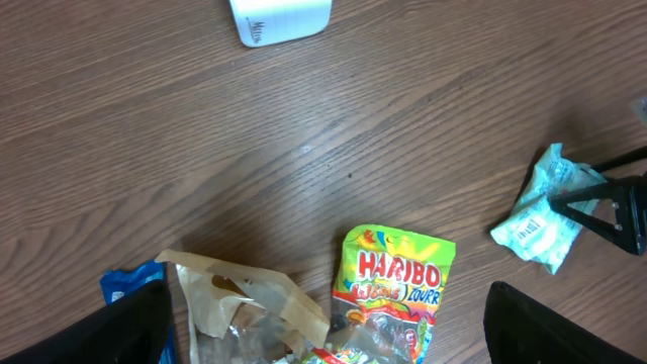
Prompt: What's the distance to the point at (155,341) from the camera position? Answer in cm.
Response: 8.6 centimetres

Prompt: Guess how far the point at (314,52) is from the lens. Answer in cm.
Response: 34.5 centimetres

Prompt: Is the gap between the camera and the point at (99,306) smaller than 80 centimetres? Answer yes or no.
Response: yes

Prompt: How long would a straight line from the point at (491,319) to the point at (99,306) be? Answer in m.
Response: 0.362 metres

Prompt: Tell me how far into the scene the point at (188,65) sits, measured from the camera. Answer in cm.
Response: 33.0 centimetres

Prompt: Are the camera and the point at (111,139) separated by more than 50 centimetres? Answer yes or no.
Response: no

